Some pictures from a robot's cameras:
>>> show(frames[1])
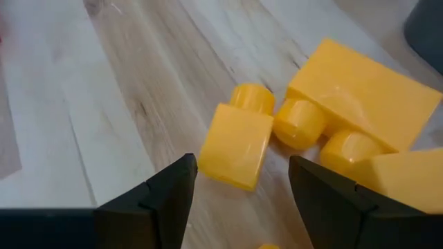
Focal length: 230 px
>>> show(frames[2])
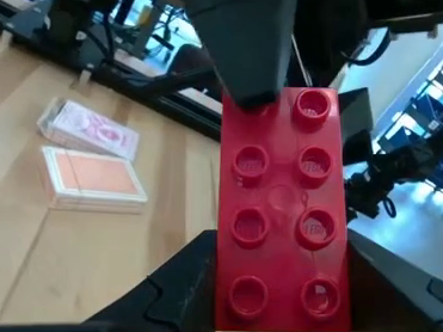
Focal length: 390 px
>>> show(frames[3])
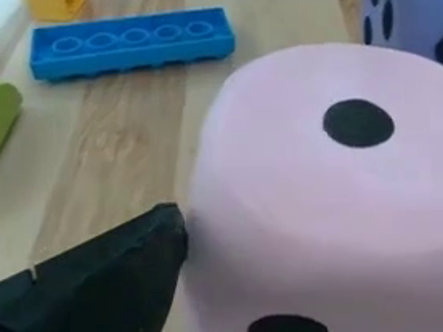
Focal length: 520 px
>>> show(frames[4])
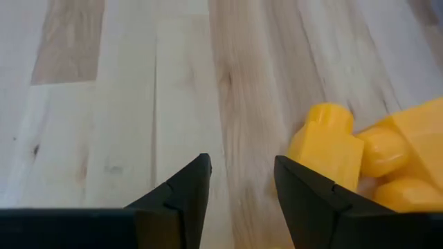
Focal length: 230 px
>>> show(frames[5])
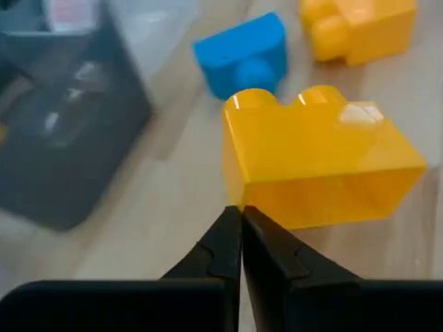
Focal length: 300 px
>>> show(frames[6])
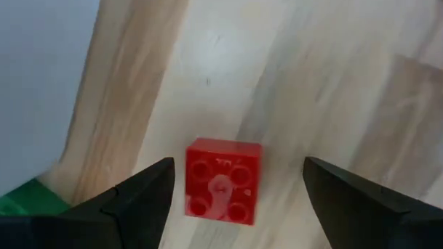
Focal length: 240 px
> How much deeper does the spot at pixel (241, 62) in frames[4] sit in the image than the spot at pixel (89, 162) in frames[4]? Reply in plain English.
The spot at pixel (241, 62) in frames[4] is farther by 3.0 cm.
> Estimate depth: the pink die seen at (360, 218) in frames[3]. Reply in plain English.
10.0 cm or so.
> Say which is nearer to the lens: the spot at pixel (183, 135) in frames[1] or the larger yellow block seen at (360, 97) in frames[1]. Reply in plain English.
The larger yellow block seen at (360, 97) in frames[1] is closer.
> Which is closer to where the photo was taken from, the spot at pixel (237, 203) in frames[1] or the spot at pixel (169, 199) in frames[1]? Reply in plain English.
The spot at pixel (169, 199) in frames[1] is closer to the camera.
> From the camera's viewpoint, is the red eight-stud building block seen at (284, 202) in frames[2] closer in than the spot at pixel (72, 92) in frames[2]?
Yes
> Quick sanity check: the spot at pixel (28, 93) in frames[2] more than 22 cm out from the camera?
Yes
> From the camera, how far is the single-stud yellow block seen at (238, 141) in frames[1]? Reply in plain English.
Looks like 11.3 cm.
